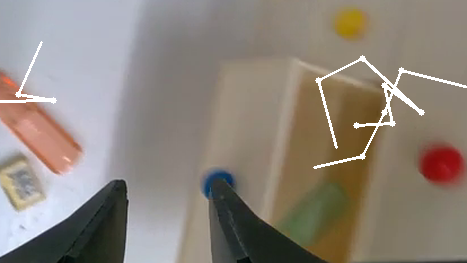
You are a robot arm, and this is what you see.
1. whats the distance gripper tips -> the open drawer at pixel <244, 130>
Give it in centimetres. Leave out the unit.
11
